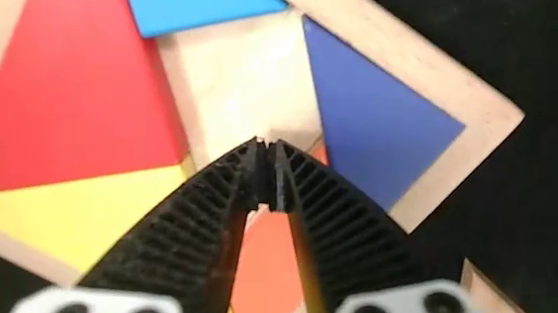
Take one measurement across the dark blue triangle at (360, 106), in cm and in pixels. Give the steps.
Actual size ~ 2.5 cm
Opposite edges: (327, 154), (385, 72)
Size in the image = sqrt((385 - 327)**2 + (154 - 72)**2) = 100 px
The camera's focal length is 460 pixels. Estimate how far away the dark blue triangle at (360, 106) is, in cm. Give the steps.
Distance = focal length * actual size / size in the image = 460 * 2.5 / 100 = 11.5 cm
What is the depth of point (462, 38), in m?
0.109
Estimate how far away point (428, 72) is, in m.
0.107
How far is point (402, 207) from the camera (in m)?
0.120
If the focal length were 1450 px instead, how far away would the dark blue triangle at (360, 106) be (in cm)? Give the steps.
Distance = focal length * actual size / size in the image = 1450 * 2.5 / 100 = 36.2 cm
